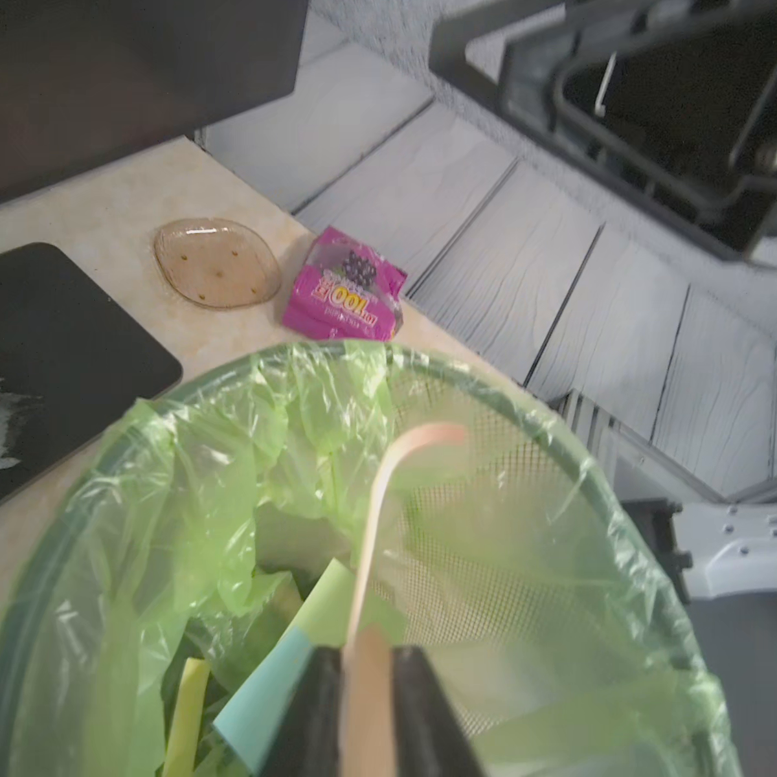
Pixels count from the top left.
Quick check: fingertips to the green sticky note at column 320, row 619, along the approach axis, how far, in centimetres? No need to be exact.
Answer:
Roughly 16 cm.
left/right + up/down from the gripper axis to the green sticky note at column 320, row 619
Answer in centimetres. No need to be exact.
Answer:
Left: 2 cm, down: 19 cm.
